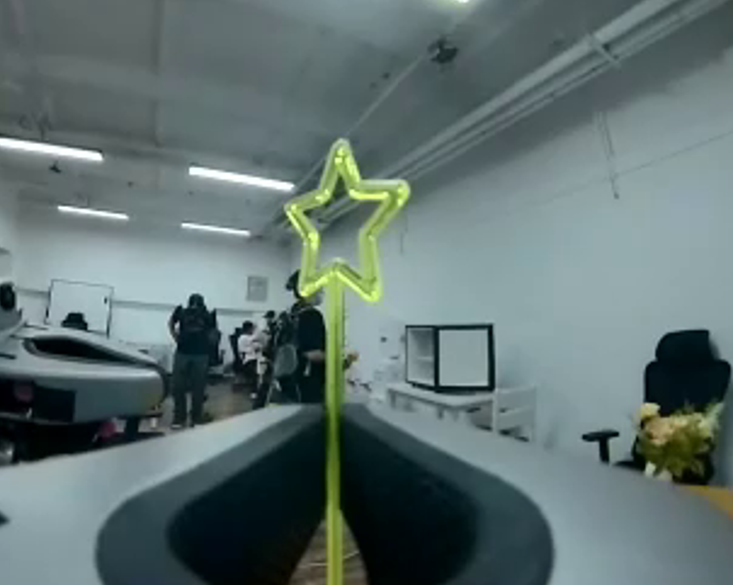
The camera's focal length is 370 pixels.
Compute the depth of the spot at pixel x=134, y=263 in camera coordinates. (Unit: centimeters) Close to 588.1 cm.
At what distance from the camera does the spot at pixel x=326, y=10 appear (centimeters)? 242.5 cm from the camera.
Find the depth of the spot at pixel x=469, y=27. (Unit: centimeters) The spot at pixel x=469, y=27 sits about 239.7 cm away.
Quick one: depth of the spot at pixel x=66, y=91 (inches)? Looks like 121.7 in.
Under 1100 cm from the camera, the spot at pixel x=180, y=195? Yes
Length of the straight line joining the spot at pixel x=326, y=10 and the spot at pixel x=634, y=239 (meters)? Looks like 2.849 m.
